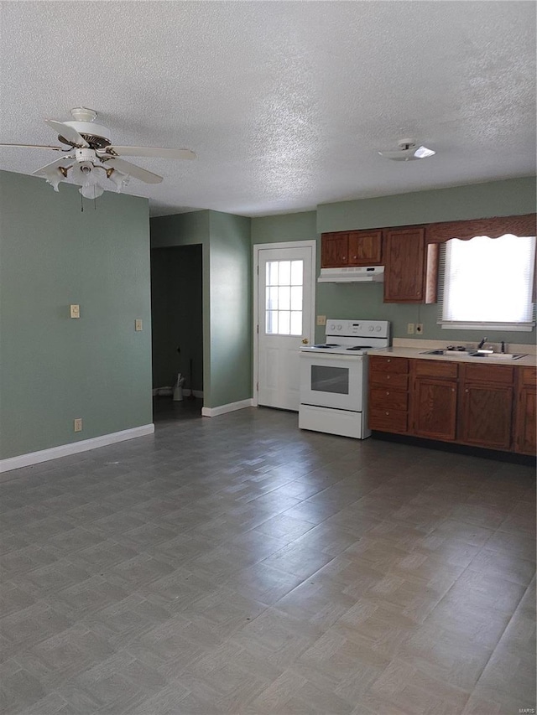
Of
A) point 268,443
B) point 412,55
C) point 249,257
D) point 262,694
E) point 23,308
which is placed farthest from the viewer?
point 249,257

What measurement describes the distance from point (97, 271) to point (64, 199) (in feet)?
2.25

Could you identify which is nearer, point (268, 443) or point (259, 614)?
point (259, 614)

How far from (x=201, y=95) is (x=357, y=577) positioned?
2.58 meters

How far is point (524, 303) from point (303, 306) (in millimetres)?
2541

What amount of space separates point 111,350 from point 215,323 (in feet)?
5.00

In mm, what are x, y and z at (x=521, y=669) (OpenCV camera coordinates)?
(978, 1207, 2080)

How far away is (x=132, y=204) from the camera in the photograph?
5.32 metres

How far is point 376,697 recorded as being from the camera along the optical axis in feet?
6.32

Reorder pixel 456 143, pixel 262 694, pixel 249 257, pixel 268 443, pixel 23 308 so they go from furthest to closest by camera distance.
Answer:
1. pixel 249 257
2. pixel 268 443
3. pixel 23 308
4. pixel 456 143
5. pixel 262 694

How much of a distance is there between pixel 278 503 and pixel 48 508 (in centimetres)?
156

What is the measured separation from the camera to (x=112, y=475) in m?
4.33

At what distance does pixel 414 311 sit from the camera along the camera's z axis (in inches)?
217

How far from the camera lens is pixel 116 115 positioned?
9.75ft

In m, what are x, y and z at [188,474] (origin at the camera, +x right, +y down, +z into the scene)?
(-0.65, 0.95, 4.35)

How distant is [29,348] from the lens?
450 cm

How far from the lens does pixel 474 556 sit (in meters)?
2.98

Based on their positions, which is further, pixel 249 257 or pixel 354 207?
pixel 249 257

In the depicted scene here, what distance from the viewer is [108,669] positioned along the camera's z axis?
207 cm

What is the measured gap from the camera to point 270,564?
9.48 feet

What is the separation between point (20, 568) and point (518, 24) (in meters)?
3.37

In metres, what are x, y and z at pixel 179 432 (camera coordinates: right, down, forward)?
(-0.94, 0.80, 5.70)

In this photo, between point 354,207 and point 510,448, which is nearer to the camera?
point 510,448
